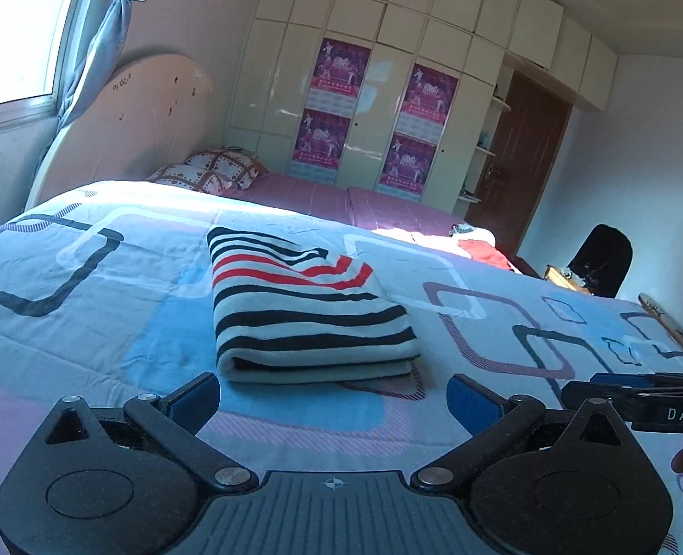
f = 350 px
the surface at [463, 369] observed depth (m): 0.44
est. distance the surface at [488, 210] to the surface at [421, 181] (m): 1.15
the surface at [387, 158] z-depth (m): 2.86
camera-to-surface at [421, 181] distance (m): 2.97
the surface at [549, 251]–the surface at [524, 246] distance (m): 0.47
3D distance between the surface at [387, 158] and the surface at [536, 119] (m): 1.92
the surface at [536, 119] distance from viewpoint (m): 3.12
